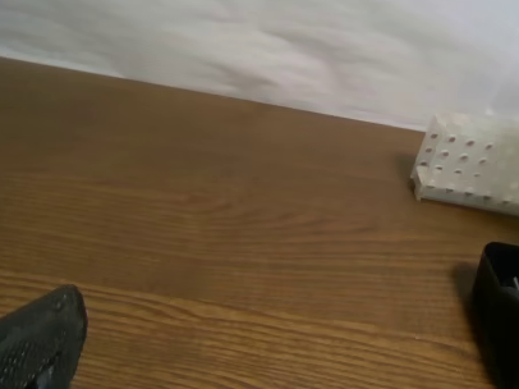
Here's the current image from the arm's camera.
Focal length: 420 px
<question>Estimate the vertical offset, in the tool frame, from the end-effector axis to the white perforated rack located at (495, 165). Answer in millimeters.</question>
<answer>Down by 138 millimeters.</answer>
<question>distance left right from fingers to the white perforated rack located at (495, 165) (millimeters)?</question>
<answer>Right by 213 millimeters.</answer>
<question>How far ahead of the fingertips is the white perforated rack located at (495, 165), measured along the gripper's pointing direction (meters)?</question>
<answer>Approximately 0.352 meters.</answer>
